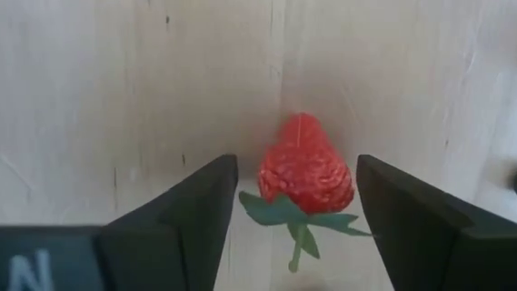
**Question:** For a two-finger grasp, how wide is the red strawberry at pixel (305,173) in inches? Leave out the unit.
**Answer:** 1.1

**Question:** the thin stem at pixel (293,265) or the red strawberry at pixel (305,173) nearer to camera
**Answer:** red strawberry

